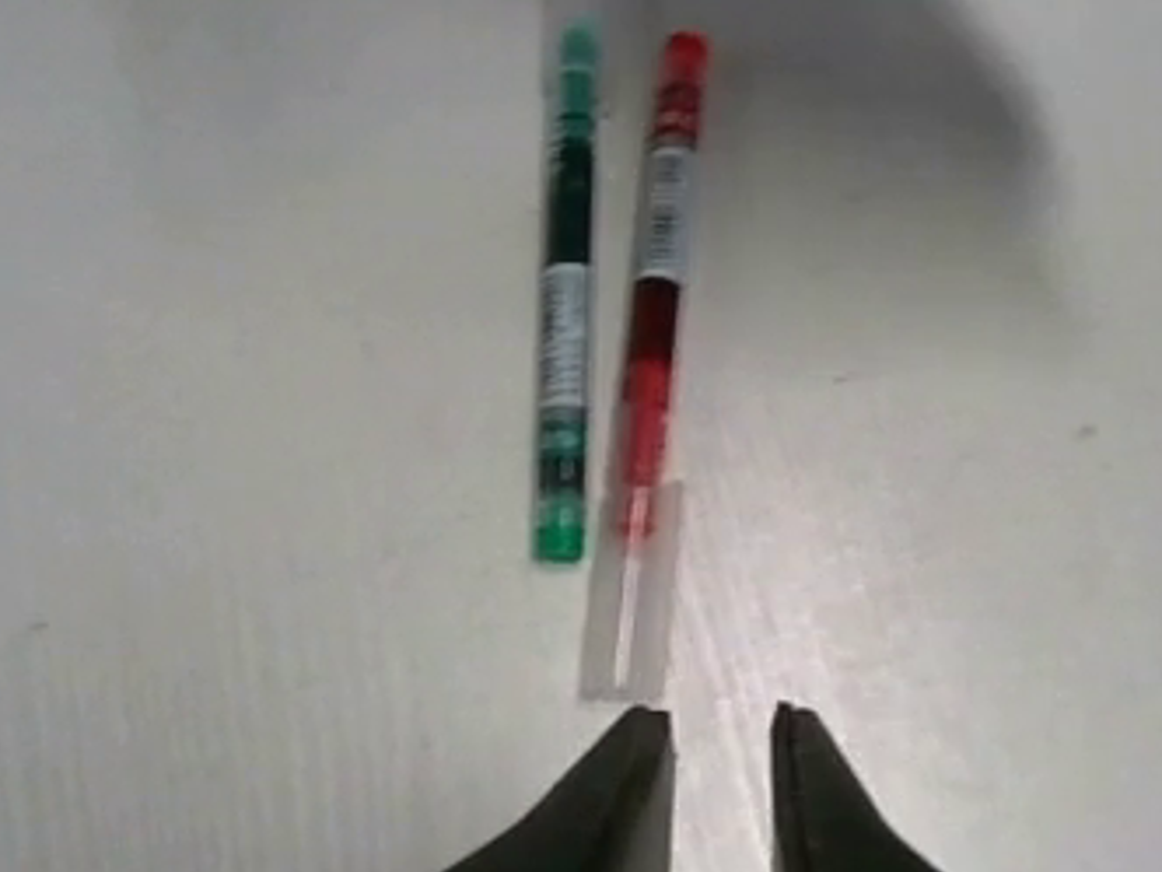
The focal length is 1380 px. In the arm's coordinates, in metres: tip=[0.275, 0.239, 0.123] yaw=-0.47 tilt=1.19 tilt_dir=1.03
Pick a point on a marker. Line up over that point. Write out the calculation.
Marker: pixel (572, 183)
Spot straight below the gripper: (633, 850)
Offset right in the image ≈ -0.018 m
Offset up in the image ≈ 0.131 m
Image right, in the arm's axes = (cos(yaw), sin(yaw)) = (cos(-0.47), sin(-0.47)) = (0.892, -0.453)
Image up, in the arm's axes = (-sin(yaw), cos(yaw)) = (0.453, 0.892)
Move = offset right × image right + offset up × image up = -0.018 × (0.892, -0.453) + 0.131 × (0.453, 0.892) = (0.043, 0.125) m
Goal = tip + move = (0.275, 0.239) + (0.043, 0.125) = (0.318, 0.364) m
Distance to move = √(0.043² + 0.125²) = 0.132 m
Lined up before the move (within 0.02 m)? 0.132 ≥ 0.02, so no
